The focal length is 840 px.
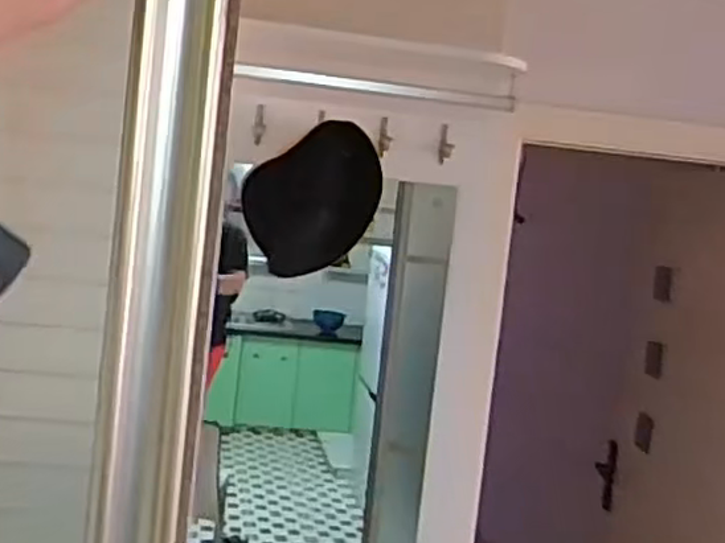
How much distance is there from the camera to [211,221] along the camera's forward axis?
31.3cm

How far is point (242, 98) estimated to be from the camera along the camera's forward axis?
5.345 ft

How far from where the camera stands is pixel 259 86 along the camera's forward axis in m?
1.616

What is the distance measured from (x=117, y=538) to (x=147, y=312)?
0.284 ft

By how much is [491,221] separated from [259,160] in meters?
0.502

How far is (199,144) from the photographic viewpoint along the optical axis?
30.7 cm

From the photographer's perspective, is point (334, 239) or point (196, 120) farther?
point (334, 239)

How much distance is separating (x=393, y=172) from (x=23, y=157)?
4.573ft

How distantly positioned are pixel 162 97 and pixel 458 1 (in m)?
1.236

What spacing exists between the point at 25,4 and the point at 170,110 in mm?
70

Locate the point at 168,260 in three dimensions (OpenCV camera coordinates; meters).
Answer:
(-0.073, -0.004, 0.311)

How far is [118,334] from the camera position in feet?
1.015

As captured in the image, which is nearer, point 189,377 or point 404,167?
point 189,377

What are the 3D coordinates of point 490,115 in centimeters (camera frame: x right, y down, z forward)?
(25.3, -31.5, 167.3)

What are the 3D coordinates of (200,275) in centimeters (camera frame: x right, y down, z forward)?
(-6.2, 0.1, 31.4)

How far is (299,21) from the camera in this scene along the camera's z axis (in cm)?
152.2

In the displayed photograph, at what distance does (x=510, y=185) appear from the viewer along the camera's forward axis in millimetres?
1730

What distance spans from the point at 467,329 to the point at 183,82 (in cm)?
153.6

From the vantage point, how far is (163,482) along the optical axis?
32.0 centimetres

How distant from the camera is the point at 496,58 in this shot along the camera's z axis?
1.556 meters
